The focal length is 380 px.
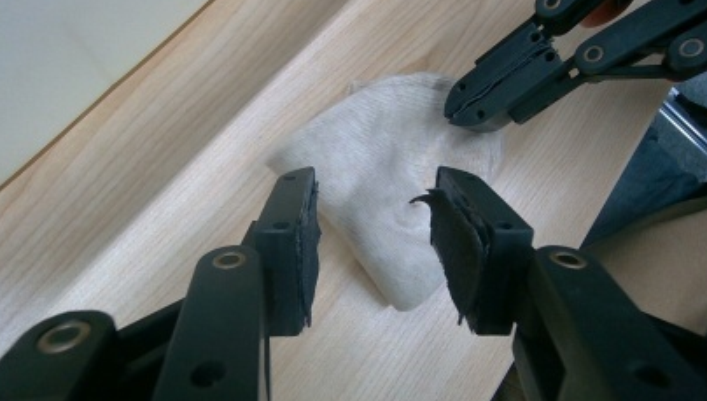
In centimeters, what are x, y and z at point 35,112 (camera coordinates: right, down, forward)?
(-10.8, -3.0, 12.7)

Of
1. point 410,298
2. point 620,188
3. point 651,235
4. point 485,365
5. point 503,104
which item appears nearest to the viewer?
point 503,104

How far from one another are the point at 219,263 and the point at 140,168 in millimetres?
106

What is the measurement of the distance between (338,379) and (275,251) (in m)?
0.10

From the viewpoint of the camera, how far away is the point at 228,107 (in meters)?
0.17

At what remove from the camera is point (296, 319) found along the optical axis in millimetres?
81

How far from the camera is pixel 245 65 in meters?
0.17

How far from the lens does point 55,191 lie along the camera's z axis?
0.15m

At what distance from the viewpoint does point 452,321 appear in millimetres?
172

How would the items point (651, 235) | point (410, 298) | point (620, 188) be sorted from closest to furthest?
point (410, 298) < point (651, 235) < point (620, 188)

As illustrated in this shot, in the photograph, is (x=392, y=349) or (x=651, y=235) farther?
(x=651, y=235)

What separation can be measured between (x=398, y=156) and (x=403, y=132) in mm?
10

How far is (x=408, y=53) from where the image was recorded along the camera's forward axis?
0.19 m

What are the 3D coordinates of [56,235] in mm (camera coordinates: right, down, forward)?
(-115, 14, 144)

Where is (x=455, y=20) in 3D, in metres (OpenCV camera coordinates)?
(0.054, -0.095, 0.202)

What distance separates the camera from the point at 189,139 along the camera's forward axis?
162 mm

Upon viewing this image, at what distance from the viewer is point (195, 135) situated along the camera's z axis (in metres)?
0.16

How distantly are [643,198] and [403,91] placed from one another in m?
0.23

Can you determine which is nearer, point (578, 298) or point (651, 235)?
point (578, 298)

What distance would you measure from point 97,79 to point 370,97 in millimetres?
104

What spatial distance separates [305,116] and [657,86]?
207 millimetres

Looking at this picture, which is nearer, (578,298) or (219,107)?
(578,298)

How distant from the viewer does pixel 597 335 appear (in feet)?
0.18
